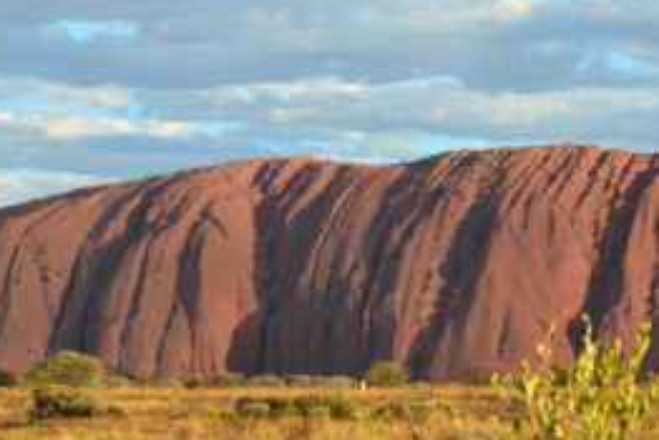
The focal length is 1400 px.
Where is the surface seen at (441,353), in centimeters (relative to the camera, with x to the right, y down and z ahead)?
(550, 653, 6900)

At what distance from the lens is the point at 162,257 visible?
77834mm

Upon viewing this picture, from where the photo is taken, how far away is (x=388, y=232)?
75988 millimetres

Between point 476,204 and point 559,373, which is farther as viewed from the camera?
point 476,204

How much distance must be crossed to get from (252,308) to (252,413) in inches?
1928

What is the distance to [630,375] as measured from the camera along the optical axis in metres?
4.55

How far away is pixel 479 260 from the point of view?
237ft

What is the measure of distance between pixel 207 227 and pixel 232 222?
1558mm

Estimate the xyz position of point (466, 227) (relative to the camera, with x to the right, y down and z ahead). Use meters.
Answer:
(7.29, 0.42, 74.52)

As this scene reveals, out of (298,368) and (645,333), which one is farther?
(298,368)

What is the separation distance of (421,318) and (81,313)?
19917mm

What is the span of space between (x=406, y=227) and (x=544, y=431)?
70843 mm

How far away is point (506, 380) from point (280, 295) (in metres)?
72.5

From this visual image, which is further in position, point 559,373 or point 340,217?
point 340,217

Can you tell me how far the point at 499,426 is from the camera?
23.1m

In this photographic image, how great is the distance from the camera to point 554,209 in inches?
2921

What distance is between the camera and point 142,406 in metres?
33.7

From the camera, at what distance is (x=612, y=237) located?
74464mm

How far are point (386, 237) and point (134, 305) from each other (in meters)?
13.9

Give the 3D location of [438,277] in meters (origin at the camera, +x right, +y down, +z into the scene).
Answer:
(5.69, 3.02, 72.97)

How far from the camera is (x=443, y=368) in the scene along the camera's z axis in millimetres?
68160
